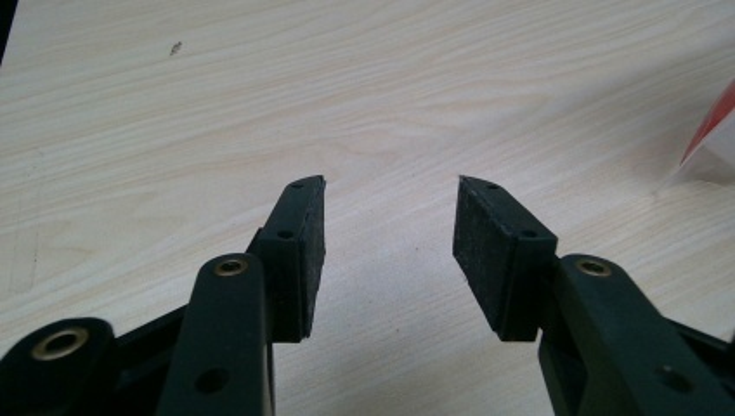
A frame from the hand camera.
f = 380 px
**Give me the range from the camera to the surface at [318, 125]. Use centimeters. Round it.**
20

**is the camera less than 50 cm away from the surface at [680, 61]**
yes

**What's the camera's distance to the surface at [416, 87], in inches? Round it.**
9

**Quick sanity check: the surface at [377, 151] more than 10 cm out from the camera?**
yes

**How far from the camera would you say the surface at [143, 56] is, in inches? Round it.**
10

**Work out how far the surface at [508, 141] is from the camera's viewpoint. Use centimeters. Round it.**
19

